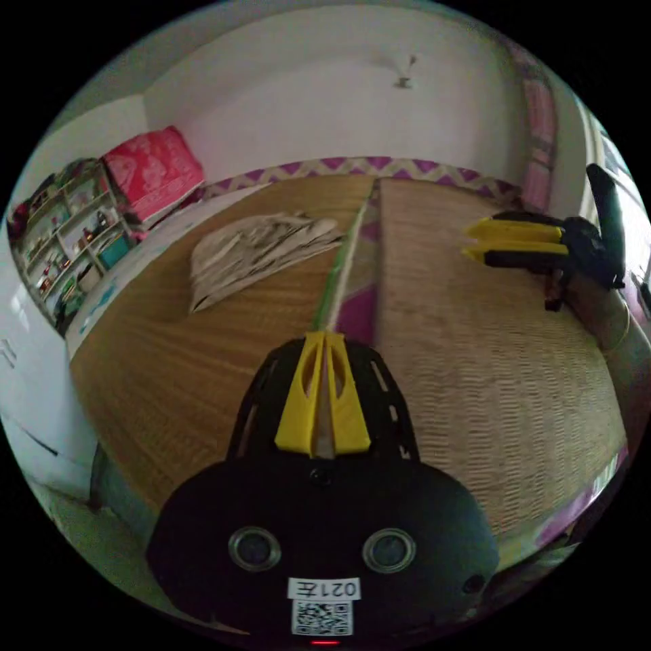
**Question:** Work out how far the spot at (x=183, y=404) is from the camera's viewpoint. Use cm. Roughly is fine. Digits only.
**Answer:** 27

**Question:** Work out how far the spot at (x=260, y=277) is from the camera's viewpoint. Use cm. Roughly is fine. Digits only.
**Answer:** 45

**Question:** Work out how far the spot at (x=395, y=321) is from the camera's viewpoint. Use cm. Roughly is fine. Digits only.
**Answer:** 35

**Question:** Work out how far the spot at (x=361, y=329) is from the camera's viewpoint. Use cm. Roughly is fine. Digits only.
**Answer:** 36

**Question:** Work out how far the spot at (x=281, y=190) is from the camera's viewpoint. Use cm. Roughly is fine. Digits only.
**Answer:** 120

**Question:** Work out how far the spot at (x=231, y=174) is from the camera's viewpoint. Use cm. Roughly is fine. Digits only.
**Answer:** 164

